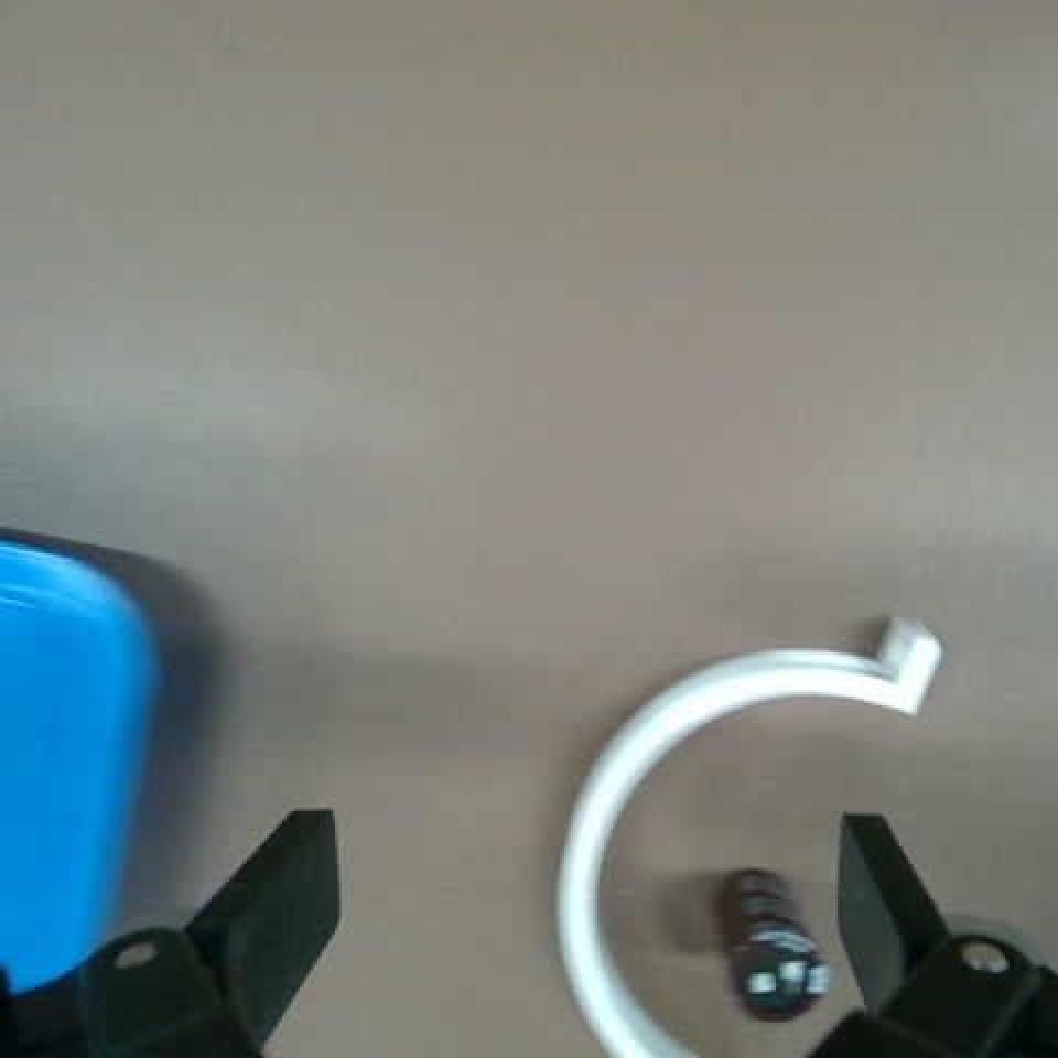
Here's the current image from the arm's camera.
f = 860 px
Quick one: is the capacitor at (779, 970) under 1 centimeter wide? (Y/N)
N
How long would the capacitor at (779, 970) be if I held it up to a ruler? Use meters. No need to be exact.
0.05 meters
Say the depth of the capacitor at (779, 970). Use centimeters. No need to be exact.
25 centimeters
